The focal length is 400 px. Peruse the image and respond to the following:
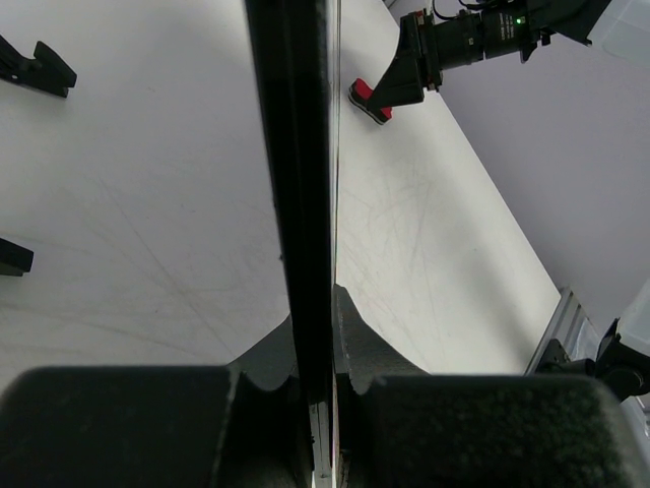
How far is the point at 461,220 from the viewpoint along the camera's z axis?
2.105ft

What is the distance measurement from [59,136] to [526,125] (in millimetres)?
797

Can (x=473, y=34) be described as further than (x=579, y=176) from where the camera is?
No

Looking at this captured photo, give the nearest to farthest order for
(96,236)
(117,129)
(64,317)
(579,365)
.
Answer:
(64,317)
(96,236)
(117,129)
(579,365)

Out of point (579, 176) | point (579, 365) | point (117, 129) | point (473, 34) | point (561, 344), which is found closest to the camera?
point (117, 129)

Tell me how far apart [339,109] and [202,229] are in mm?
299

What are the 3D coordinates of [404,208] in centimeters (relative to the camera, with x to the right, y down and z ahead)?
(10.6, -5.7, 54.6)

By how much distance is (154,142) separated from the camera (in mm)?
337

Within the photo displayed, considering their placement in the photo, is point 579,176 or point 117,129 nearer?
point 117,129

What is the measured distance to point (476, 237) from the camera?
0.652 meters

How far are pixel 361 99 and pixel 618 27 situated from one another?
0.297 metres

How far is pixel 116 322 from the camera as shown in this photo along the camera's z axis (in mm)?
263

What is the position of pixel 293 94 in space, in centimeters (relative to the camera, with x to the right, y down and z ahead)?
(-0.4, -2.0, 5.1)

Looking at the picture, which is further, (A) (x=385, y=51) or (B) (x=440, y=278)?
(A) (x=385, y=51)

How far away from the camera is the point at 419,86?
1.663 ft

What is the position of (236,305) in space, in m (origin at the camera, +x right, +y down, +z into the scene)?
(-0.074, 0.044, 0.322)

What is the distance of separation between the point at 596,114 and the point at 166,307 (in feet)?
2.614

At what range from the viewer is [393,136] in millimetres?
606

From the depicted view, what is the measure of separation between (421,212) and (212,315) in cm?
36.2

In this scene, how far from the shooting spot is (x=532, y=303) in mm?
690

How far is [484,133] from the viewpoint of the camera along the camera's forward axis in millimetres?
844

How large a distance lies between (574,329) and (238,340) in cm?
71.1

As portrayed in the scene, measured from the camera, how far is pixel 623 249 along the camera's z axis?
75.6 centimetres
